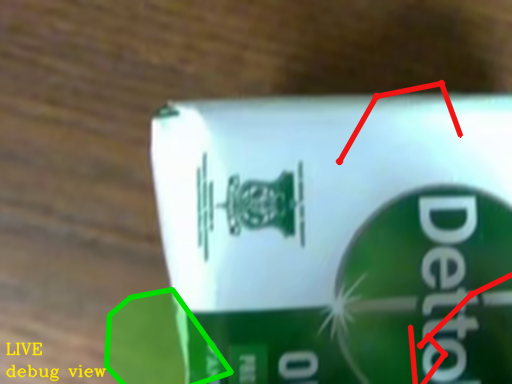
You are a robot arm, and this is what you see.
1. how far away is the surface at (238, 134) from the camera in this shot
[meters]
roughly 0.08 m
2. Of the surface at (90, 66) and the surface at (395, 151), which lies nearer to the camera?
the surface at (395, 151)
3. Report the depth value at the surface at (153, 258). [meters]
roughly 0.12 m
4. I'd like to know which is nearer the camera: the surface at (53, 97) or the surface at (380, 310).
the surface at (380, 310)
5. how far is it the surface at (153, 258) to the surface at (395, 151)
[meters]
roughly 0.06 m
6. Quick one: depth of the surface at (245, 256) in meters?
roughly 0.08 m
